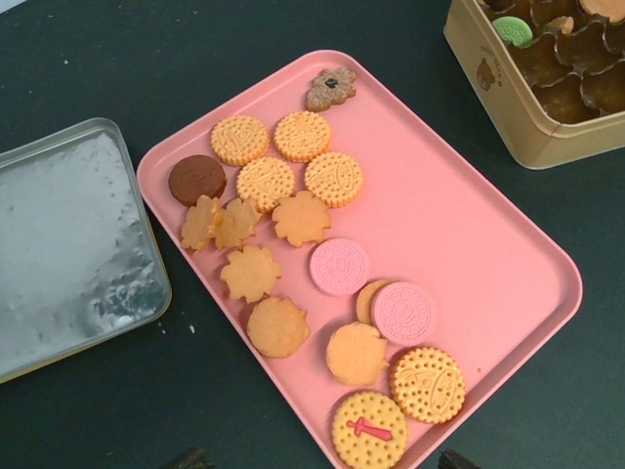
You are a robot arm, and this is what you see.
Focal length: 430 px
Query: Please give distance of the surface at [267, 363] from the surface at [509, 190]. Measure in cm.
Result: 23.2 centimetres
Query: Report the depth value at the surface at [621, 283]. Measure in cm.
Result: 30.4 centimetres
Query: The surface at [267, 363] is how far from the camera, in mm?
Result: 291 millimetres
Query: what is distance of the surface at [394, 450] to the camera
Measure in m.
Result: 0.259 metres
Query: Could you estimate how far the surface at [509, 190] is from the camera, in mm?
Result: 338 millimetres
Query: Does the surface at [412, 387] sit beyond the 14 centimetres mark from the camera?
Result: yes
